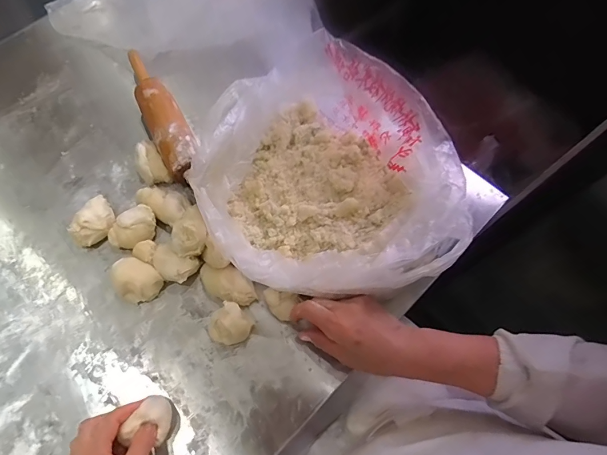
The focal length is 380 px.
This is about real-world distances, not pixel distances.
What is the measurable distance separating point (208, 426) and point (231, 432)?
1.09 inches

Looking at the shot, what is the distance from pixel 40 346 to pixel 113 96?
0.401 meters

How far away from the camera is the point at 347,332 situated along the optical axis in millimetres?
400

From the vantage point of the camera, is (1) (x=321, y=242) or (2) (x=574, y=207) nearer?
(1) (x=321, y=242)

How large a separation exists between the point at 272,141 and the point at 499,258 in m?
0.693

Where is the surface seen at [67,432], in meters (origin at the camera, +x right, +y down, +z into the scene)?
(-0.270, 0.235, 0.395)

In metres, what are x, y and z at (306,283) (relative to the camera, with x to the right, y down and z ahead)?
(0.002, 0.060, 0.393)

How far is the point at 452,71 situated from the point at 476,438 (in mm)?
1112

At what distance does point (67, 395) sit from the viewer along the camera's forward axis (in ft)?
1.352

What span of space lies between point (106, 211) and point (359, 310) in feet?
1.167

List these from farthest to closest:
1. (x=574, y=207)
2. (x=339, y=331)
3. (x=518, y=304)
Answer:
(x=518, y=304) → (x=574, y=207) → (x=339, y=331)

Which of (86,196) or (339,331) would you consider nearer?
(339,331)

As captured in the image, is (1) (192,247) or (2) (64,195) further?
(2) (64,195)

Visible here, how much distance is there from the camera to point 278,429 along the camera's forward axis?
42.6 centimetres

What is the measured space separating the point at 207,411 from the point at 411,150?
39.6cm

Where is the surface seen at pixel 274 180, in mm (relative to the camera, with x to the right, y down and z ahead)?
(-42, -63, 520)

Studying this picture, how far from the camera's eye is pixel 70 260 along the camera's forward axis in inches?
18.99

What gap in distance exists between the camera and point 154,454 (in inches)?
15.47

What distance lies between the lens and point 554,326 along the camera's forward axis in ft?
3.066

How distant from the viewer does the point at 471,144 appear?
122.0 centimetres

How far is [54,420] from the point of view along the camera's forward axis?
39.8 cm

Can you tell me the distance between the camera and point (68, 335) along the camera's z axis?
17.35 inches

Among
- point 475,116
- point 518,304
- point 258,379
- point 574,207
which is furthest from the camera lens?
point 475,116
